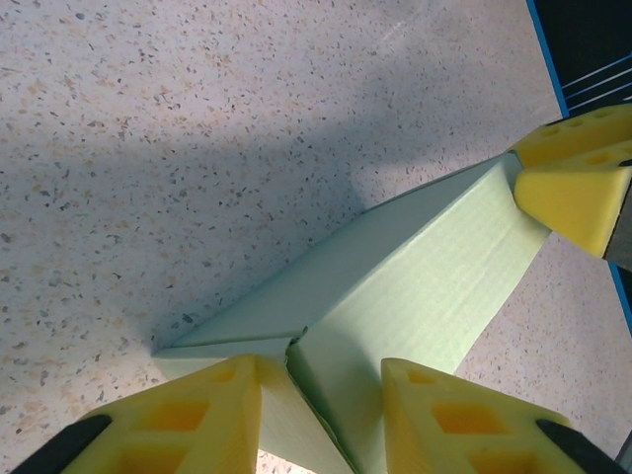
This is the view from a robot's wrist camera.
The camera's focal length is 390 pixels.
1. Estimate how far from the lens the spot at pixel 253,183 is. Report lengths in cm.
21 centimetres
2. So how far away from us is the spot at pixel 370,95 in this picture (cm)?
29 centimetres
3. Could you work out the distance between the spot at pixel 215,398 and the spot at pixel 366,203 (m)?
0.20 metres
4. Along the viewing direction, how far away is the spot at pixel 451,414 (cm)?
7 centimetres
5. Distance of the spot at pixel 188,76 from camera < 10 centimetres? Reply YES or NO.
NO
